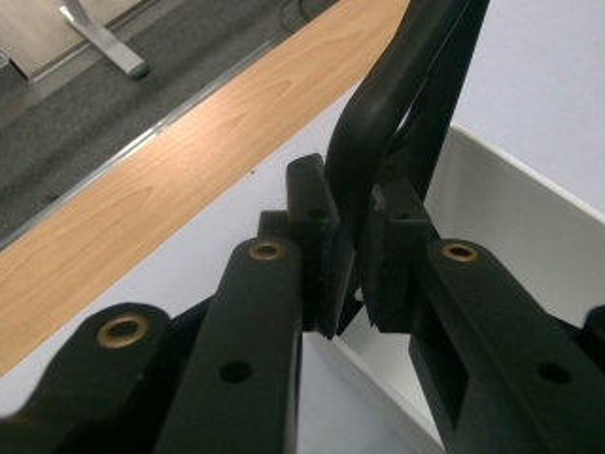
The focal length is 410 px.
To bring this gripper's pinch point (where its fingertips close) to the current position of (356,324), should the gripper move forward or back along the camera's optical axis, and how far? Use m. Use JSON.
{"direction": "forward", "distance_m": 0.112}

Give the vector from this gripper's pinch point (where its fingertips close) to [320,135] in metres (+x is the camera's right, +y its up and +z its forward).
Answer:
(0.005, 0.059, 0.179)

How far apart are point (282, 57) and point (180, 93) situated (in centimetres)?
107.9

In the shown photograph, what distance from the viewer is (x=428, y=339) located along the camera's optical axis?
8.2 centimetres

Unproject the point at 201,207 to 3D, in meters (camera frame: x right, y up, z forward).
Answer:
(-0.073, 0.014, 0.298)

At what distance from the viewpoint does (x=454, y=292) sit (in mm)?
69

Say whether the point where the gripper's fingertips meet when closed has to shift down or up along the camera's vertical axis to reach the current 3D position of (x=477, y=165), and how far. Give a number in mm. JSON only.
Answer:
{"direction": "up", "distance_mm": 20}

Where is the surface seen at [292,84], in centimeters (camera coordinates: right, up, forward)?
(-0.9, 12.0, 34.4)

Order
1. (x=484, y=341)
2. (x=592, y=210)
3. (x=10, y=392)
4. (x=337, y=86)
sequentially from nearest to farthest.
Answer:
(x=484, y=341), (x=592, y=210), (x=10, y=392), (x=337, y=86)

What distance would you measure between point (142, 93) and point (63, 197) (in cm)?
42.2

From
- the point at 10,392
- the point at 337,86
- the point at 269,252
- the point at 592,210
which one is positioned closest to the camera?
the point at 269,252

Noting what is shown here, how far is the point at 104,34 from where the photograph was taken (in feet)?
4.701

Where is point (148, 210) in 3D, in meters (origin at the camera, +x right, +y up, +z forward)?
(-0.112, 0.012, 0.302)

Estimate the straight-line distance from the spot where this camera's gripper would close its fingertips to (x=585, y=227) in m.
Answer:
0.100

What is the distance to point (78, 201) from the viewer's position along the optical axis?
1.026ft

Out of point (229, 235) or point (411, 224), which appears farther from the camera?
point (229, 235)

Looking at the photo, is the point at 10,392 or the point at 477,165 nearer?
the point at 477,165

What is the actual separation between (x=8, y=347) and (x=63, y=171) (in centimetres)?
113.0

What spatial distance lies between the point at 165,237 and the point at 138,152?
0.086 m

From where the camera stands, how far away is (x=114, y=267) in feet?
0.927

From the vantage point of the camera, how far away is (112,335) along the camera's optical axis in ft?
0.213

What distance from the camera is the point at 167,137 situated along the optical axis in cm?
33.4

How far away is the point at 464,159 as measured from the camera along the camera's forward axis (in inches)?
6.61

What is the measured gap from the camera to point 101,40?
55.95 inches

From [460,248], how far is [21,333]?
29.1cm

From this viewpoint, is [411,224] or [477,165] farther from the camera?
[477,165]

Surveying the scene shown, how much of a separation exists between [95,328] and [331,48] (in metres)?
0.345
